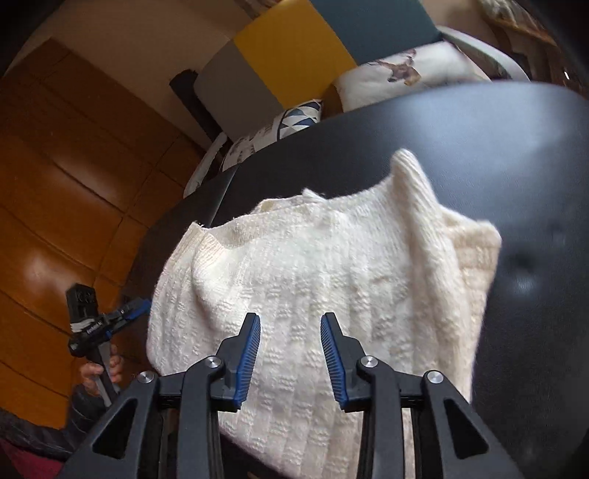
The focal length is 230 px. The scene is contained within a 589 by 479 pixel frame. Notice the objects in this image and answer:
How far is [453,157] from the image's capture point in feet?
0.533

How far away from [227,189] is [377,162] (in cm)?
32.9

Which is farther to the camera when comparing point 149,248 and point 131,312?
point 149,248

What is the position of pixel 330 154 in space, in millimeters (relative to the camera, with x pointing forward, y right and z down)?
(286, 56, -140)

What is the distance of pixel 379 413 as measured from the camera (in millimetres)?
52

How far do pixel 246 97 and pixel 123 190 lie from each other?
0.877 m

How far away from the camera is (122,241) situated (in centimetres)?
103.6

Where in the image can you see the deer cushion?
(401, 73)

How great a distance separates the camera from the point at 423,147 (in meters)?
0.190

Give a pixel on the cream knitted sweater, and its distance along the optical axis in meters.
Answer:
[331, 265], 0.185 meters

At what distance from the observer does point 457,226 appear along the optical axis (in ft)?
0.443

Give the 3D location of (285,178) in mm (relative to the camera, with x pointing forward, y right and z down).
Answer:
(326, -6, -117)

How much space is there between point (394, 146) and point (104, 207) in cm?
138.6

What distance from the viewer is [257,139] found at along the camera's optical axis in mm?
758

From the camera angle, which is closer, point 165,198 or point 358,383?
point 358,383

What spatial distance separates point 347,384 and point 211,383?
0.160 feet

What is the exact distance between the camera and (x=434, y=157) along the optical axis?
177 mm

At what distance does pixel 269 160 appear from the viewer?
0.398m

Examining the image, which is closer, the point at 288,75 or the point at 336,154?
the point at 336,154
